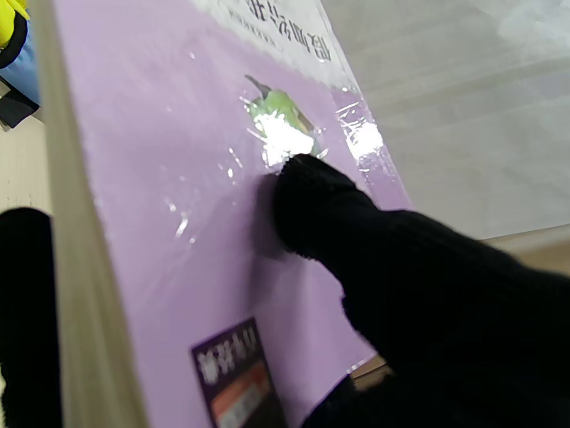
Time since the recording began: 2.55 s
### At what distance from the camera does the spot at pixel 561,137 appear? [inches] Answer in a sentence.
It's about 18.8 inches away.

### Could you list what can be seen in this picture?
There is a book with a plastic-wrapped purple cover, black gripper fingers, a greyish surface, and part of a yellow and blue item.

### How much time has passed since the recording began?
2.55 s

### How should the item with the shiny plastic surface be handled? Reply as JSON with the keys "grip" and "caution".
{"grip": "hold it gently but firmly by its sides", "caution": "the glossy plastic may slip or tear"}

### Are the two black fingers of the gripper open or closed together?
Open, with the fingers apart

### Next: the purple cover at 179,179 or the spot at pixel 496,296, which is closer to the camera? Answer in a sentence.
The spot at pixel 496,296 is nearer the lens.

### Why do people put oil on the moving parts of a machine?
Oil reduces friction, so the parts move smoothly and wear out more slowly.

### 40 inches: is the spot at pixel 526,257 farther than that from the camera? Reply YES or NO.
NO

